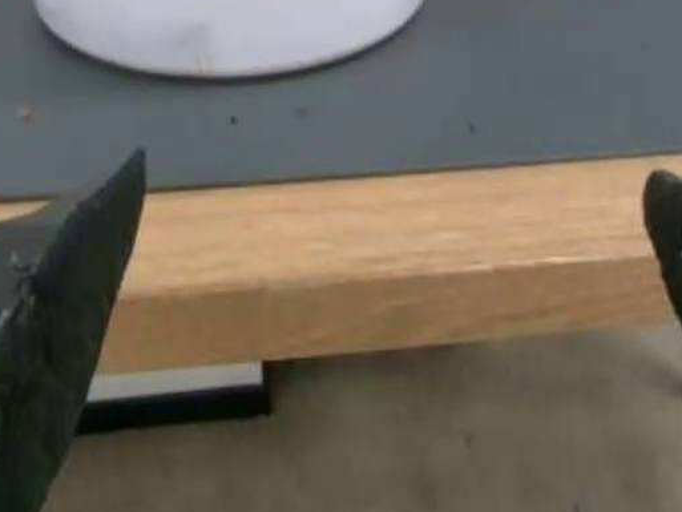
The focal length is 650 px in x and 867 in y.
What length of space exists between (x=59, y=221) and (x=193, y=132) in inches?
5.40

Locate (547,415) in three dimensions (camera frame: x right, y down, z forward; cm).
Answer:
(37.0, 21.3, 117.4)

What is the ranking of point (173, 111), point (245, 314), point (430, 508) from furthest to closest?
1. point (430, 508)
2. point (173, 111)
3. point (245, 314)

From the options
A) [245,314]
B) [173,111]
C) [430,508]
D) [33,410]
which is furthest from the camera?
[430,508]

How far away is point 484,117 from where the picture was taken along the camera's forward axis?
244 mm

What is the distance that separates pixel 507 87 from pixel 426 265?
0.097 meters

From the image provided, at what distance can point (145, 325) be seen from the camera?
0.186 meters

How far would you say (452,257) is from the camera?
0.194 m

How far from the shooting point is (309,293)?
0.188 metres

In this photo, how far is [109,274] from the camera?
0.112 m

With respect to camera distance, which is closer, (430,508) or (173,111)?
(173,111)

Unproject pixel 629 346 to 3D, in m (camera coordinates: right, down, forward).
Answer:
(0.573, 0.133, 1.289)

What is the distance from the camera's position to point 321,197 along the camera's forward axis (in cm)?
21.1

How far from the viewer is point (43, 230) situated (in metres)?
0.097

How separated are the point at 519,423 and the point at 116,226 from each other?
1.125 m

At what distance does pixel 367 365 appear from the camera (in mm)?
1242

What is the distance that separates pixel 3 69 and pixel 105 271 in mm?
191

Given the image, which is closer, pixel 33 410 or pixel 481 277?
pixel 33 410

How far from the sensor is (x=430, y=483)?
1.077 m

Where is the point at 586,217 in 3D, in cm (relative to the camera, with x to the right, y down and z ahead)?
(7.9, -1.0, 20.7)

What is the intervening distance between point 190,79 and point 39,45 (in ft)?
0.245

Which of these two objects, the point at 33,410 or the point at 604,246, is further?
the point at 604,246
